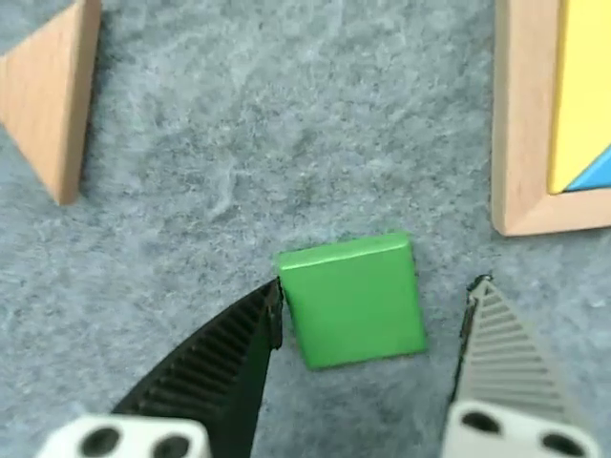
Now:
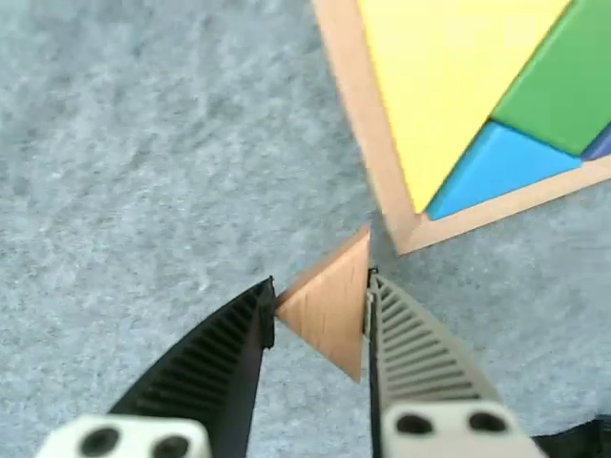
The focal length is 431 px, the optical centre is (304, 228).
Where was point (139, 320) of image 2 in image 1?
[108, 240]
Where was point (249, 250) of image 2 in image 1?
[299, 173]
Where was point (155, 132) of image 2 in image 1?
out of view
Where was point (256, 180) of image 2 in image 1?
[350, 64]
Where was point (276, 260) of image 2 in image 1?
[327, 202]
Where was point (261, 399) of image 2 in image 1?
hidden
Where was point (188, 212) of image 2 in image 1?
[242, 83]
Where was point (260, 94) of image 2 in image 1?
out of view
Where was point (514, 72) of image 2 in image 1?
out of view
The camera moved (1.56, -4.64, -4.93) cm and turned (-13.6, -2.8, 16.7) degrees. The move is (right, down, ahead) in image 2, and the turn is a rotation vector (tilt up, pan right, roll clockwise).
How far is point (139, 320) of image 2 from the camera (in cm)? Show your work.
In image 1: (108, 240)
Lens distortion: small
Corrected for the turn = (108, 240) rotated by (13.6, 2.8, -16.7) degrees = (128, 191)
Shift in y = 191 − 320 = -129 px
Pixels from centre = 191 − 228 = -37 px
Depth = (focal length × move down − pixels from centre × move ahead) / shift = (431 × (-4.64) − (-37) × (-4.93)) / (-129) = (-1999.84 − 182.41) / (-129) = -2182.25 / (-129) = 16.9 cm
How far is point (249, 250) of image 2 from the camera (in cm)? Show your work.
In image 1: (299, 173)
Lens distortion: small
Corrected for the turn = (299, 173) rotated by (13.6, 2.8, -16.7) degrees = (288, 66)
Shift in y = 66 − 250 = -184 px
Pixels from centre = 66 − 228 = -162 px
Depth = (focal length × move down − pixels from centre × move ahead) / shift = (431 × (-4.64) − (-162) × (-4.93)) / (-184) = (-1999.84 − 798.66) / (-184) = -2798.5 / (-184) = 15.2 cm
